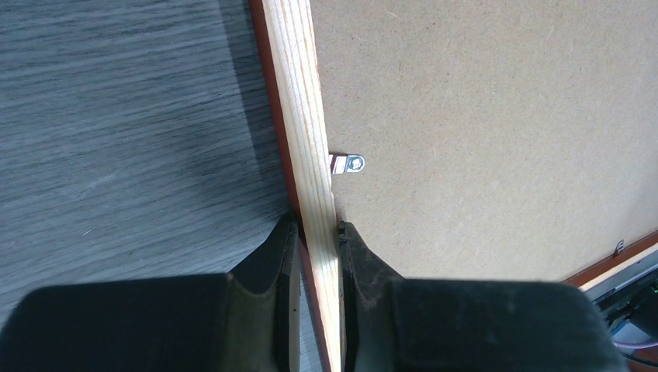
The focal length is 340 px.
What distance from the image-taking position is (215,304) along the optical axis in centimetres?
3.4

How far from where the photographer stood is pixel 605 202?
0.267 metres

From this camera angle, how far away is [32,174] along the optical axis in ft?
0.334

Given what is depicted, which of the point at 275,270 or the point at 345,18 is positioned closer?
the point at 275,270

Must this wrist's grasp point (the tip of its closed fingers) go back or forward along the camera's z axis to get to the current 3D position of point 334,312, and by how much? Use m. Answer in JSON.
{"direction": "forward", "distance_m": 0.024}

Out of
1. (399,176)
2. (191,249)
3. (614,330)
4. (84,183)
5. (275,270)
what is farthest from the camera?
(614,330)

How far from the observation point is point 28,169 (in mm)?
101

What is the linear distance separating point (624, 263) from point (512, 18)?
1.052 ft

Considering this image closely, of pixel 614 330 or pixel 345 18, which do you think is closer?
pixel 345 18

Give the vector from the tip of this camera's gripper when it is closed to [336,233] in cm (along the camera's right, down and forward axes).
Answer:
(0.6, 0.3, 0.0)

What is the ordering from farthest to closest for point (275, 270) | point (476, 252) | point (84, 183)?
point (476, 252) → point (84, 183) → point (275, 270)

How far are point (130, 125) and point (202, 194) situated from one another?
1.39 inches

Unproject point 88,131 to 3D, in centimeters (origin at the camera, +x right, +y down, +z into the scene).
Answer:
(-7.4, -1.7, 10.3)

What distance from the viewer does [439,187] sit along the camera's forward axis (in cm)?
17.5

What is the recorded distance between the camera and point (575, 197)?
0.790ft

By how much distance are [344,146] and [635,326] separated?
0.553 meters

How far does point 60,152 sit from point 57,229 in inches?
1.14

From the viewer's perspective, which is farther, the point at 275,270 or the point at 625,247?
the point at 625,247

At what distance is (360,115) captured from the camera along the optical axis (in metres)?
0.137

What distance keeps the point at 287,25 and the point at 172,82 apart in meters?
0.041

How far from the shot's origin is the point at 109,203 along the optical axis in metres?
0.116

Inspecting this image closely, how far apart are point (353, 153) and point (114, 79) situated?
8.9cm

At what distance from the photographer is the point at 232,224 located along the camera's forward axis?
141 millimetres

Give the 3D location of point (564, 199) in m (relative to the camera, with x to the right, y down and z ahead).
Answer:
(0.167, 0.009, 0.236)

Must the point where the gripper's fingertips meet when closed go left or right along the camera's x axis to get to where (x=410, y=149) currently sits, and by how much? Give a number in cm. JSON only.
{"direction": "right", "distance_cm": 4.1}

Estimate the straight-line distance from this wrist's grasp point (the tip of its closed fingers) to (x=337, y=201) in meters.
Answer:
0.014

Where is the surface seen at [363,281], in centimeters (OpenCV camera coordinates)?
(0.8, 2.3, 7.9)
